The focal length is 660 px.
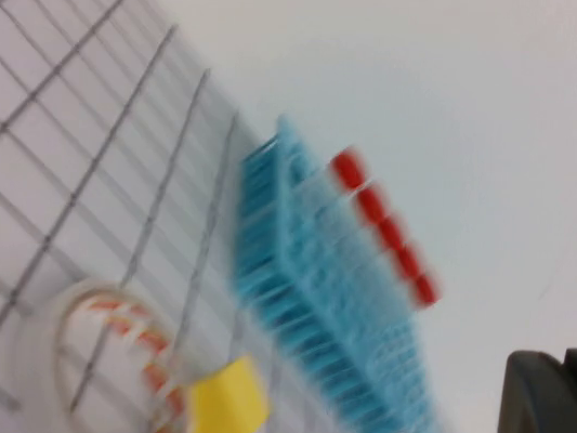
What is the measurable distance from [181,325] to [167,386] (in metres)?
0.066

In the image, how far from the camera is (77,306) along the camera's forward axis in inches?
11.74

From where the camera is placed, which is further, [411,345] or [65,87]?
[411,345]

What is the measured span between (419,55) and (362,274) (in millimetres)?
223

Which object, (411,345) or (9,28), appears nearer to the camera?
(9,28)

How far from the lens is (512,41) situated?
60.9 cm

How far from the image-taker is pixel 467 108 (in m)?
0.644

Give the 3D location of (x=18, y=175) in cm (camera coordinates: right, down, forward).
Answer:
(-13.0, -2.0, 32.5)

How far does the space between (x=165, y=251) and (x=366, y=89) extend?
31.1cm

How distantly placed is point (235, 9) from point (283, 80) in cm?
7.9

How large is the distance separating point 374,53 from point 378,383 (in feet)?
1.007

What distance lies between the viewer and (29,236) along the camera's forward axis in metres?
0.311

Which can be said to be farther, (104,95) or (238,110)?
(238,110)

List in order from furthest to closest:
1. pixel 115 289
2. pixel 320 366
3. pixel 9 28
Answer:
1. pixel 320 366
2. pixel 9 28
3. pixel 115 289

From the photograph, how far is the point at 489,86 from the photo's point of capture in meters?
0.632

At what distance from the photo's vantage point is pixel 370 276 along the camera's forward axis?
54.4cm

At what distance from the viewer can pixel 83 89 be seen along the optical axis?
0.421 metres

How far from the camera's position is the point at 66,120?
386 mm

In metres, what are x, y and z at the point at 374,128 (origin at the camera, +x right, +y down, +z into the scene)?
(0.086, -0.089, 0.660)

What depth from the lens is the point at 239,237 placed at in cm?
51.9

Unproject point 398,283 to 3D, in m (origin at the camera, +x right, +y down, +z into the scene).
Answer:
(0.092, 0.056, 0.547)

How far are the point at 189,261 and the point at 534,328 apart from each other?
507 mm

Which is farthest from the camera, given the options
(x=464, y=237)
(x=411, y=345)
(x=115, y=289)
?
(x=464, y=237)
